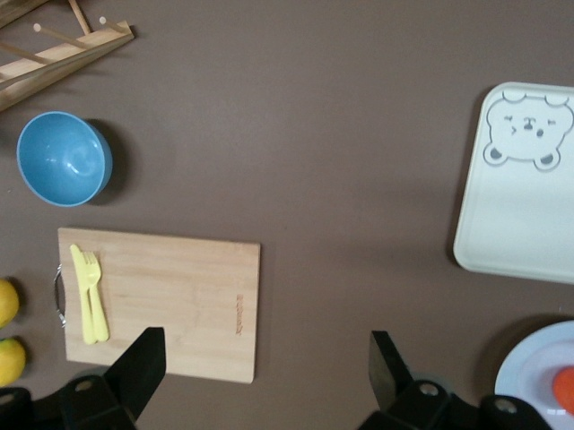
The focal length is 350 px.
I want to know how far pixel column 103, row 26 is from the camera. I need it in metres.
0.507 m
Does the board located at column 91, row 296 fall at a range of less than 1 m from the camera?
yes
Camera distance of pixel column 221, row 359 (metres)?
0.573 m
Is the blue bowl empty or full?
Empty
What's the camera's distance to pixel column 101, row 135 (metres)?
0.506 m
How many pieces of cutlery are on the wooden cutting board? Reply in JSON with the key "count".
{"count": 2}
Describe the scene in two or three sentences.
A brownish-grey tabletop is seen from above, with a wooden cutting board holding pale yellow cutlery, a blue bowl, and two yellow fruits at the left edge. On the right are a white tray with a cartoon bear on it and part of a pale plate with a red-orange item. A wooden rack is in the top left corner, and dark gripper fingers reach in from the bottom.
